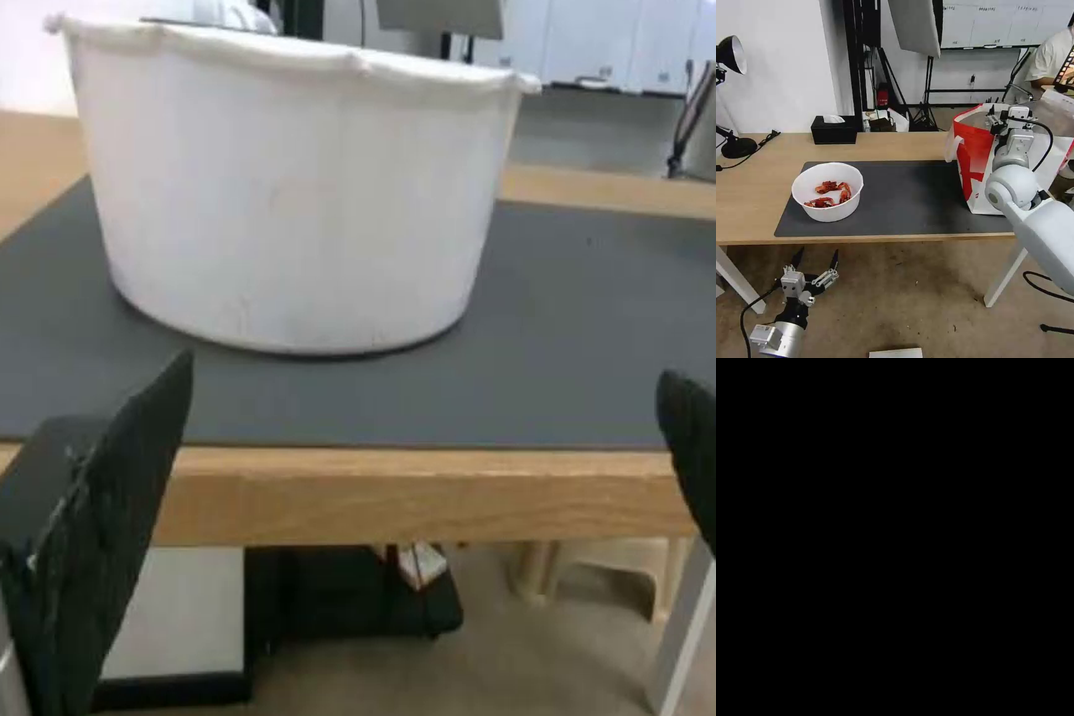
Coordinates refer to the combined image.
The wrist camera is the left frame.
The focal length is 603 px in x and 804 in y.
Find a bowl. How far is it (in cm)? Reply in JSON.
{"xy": [291, 182], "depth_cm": 23.4}
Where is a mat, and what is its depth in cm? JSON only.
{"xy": [575, 325], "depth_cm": 35.6}
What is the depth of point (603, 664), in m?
1.248
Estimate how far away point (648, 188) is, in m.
0.803
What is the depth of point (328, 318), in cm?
26.7
